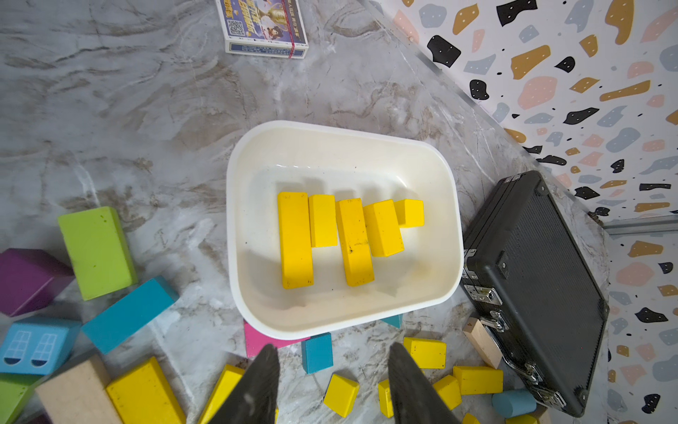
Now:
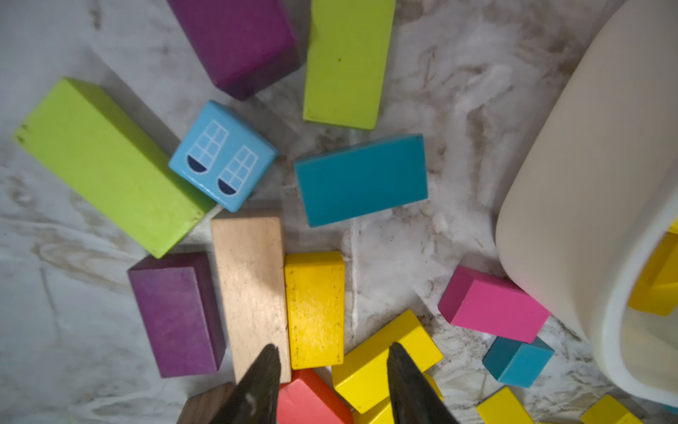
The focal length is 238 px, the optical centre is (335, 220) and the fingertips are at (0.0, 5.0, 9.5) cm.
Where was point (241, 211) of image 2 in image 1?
[61, 369]
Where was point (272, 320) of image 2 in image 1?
out of view
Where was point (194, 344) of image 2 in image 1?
out of view
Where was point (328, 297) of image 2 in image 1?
[148, 389]
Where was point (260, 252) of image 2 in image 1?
[81, 388]
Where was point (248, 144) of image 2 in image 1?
[48, 331]
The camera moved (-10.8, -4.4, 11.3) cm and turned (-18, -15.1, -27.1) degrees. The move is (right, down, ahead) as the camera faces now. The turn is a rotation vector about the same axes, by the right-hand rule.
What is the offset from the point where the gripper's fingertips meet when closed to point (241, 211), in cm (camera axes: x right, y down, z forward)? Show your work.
In image 1: (61, 369)
Lens distortion: small
Without the rotation = (61, 369) rotated by (18, 15.1, 27.1) degrees = (172, 174)
Parallax in x = 172 − 241 = -69 px
Pixels from centre = 172 − 335 = -163 px
Depth = (focal length × move right − pixels from centre × move ahead) ÷ parallax = (238 × (-10.8) − (-163) × 11.3) ÷ (-69) = (-2570.4 − (-1841.9)) ÷ (-69) = -728.5 ÷ (-69) = 10.6 cm
Right of the camera = (x − centre x) × depth ÷ focal length = (241 − 335) × 10.6 ÷ 238 = -4.2 cm
Down from the camera = (y − centre y) × depth ÷ focal length = (211 − 220) × 10.6 ÷ 238 = -0.4 cm
Offset = (right, down, depth) − fingertips = (-4.2, -0.4, 10.6) − (0.0, 5.0, 9.5) = (-4.2, -5.4, 1.1) cm
Between the fingers? no
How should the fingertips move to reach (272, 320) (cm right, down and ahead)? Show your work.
In image 1: out of view, so can't triangulate
Estimated depth ≈ 11.7 cm
Right of the camera ≈ -3.1 cm
Down from the camera ≈ 4.6 cm
Offset = (right, down, depth) − fingertips = (-3.1, 4.6, 11.7) − (0.0, 5.0, 9.5) = (-3.1, -0.4, 2.2) cm
Between the fingers? no
